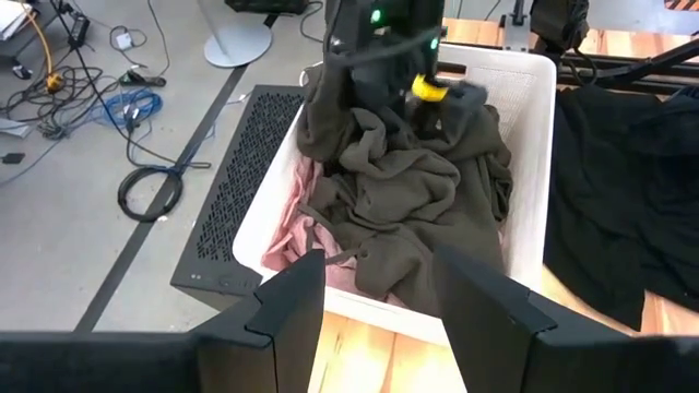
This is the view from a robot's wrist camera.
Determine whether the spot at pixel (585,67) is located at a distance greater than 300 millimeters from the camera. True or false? true
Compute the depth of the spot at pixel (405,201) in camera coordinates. around 400 millimeters
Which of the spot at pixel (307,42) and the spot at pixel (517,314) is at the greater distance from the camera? the spot at pixel (307,42)
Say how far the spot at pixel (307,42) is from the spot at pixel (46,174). around 1546 millimeters
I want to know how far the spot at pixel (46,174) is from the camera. around 1782 millimeters
